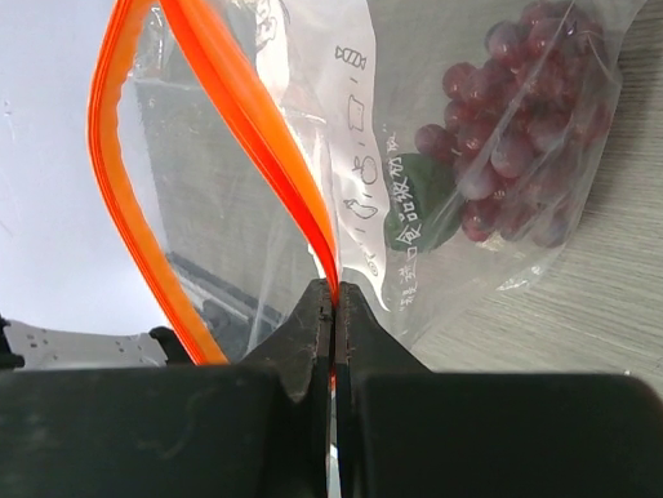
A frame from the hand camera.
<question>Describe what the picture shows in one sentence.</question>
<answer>A dark two-fingered gripper pinches the orange edge of a clear plastic bag, with a bunch of reddish-purple grapes at the upper right.</answer>
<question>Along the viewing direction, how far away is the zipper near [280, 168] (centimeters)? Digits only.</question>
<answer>12.6</answer>
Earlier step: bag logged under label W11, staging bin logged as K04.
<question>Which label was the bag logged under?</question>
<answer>The bag was logged under label W11.</answer>
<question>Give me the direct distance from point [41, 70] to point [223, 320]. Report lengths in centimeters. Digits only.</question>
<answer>46.7</answer>
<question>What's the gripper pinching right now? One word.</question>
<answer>bag</answer>
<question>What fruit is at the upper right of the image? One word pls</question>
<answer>grapes</answer>
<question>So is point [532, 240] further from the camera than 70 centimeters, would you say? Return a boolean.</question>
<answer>False</answer>
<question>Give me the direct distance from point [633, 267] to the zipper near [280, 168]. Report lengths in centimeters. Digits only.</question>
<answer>24.2</answer>
